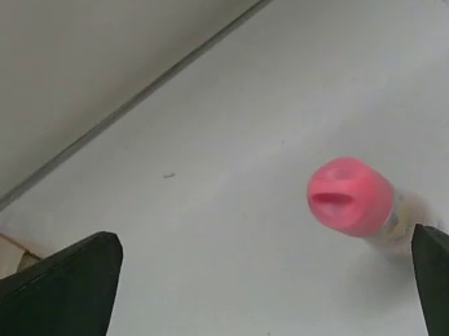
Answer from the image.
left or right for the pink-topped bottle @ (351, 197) right
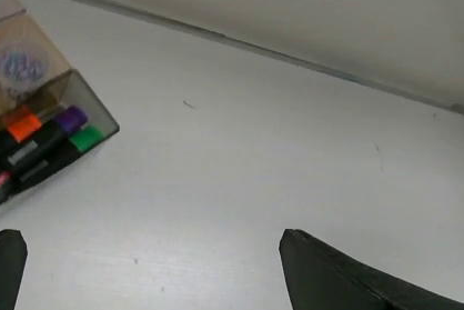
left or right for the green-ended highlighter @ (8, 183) left
